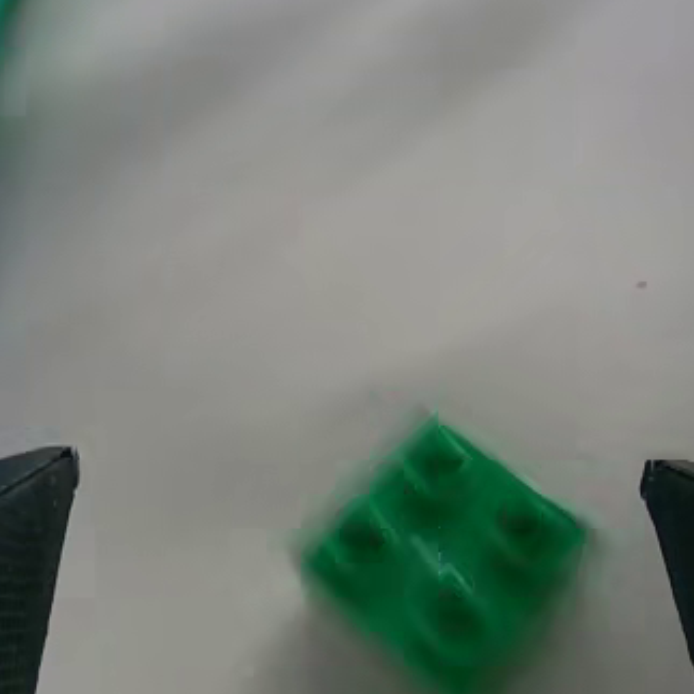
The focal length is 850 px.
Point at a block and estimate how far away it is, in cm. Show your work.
Location: (441, 561)
Edge pixels: (365, 486), (538, 633)
Apparent size = √((538 − 365)² + (633 − 486)²) = 227 px
Real size ≈ 3.4 cm
Depth = focal length × real size ÷ apparent size = 850 × 3.4 ÷ 227 = 12.7 cm
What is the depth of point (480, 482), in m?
0.126
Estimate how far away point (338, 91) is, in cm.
20.9
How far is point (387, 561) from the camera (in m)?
0.123
